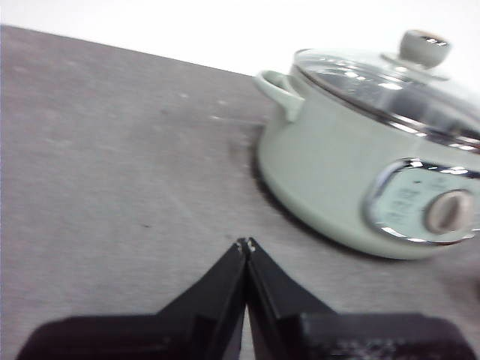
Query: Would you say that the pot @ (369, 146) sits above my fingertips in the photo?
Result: Yes
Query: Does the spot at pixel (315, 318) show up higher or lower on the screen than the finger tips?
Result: Lower
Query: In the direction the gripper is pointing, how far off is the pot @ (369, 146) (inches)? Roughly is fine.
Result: 6 in
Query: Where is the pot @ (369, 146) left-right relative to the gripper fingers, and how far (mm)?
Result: Right 102 mm
